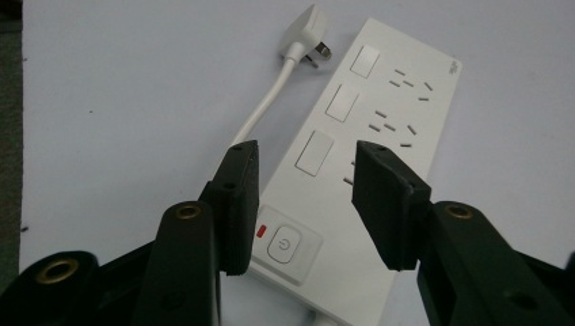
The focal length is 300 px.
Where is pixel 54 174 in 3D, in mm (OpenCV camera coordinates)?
(-141, 7, 177)

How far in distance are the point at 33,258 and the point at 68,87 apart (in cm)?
11.3

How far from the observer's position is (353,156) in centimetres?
18.2

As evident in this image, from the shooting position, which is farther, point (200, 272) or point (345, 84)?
point (345, 84)

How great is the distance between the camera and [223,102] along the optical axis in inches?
8.41

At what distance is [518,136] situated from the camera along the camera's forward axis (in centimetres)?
23.8

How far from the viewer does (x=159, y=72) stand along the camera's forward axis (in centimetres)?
21.6

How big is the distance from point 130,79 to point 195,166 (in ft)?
0.276

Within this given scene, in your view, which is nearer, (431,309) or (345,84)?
(431,309)

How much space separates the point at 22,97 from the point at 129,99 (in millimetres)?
71

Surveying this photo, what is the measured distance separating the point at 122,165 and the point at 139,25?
0.120 meters

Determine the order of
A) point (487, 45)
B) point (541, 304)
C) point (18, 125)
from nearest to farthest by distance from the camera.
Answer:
point (541, 304)
point (18, 125)
point (487, 45)

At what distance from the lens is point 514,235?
7.97 inches

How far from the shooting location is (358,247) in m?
0.160

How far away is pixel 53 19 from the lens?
0.728 feet

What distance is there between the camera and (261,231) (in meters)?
0.155

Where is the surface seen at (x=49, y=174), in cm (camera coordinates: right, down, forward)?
(-14.4, 0.7, 17.6)

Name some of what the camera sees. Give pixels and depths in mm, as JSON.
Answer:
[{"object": "round power button", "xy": [285, 245], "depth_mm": 153}, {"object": "plug", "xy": [308, 30], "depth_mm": 206}]
